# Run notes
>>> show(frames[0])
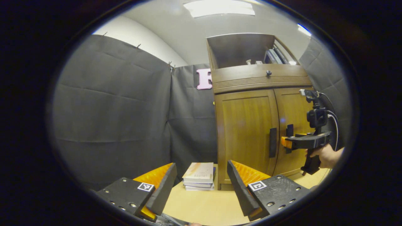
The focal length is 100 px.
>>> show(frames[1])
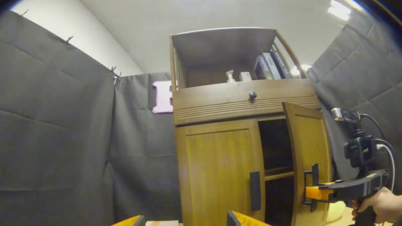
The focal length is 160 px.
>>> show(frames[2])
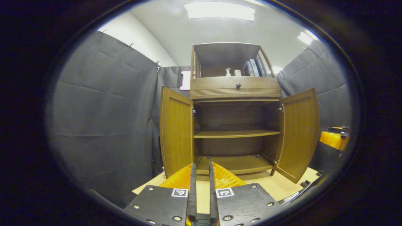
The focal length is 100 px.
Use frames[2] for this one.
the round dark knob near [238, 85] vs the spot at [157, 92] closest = the round dark knob near [238, 85]
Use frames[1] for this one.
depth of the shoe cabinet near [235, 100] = 34 centimeters
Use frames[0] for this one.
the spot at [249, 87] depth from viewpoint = 26 centimeters
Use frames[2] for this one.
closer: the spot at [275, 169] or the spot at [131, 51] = the spot at [275, 169]
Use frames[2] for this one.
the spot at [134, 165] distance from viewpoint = 75 centimeters
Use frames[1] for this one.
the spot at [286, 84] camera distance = 36 centimeters
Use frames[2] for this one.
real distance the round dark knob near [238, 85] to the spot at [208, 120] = 50 centimeters
